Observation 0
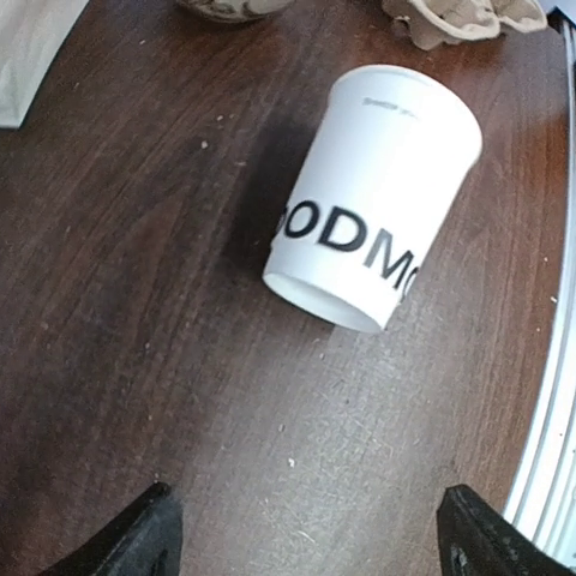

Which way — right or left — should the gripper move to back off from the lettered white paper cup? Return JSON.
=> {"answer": "left"}
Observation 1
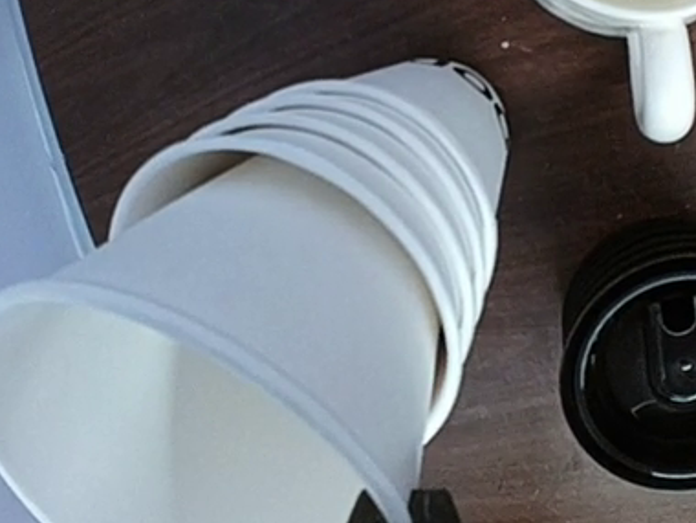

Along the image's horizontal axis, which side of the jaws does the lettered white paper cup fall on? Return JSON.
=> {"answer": "left"}
